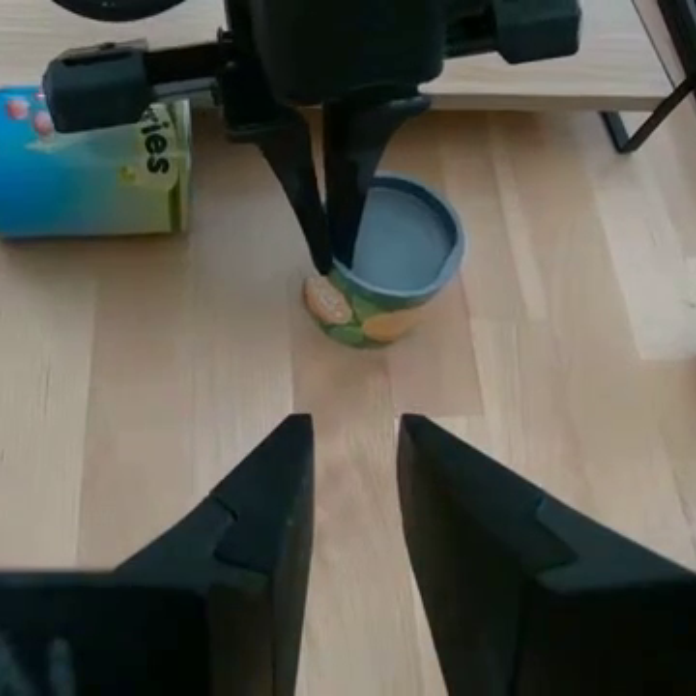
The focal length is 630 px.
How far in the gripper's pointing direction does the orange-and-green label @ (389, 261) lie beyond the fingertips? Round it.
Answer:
0.18 m.
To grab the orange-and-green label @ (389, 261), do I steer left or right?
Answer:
Right.
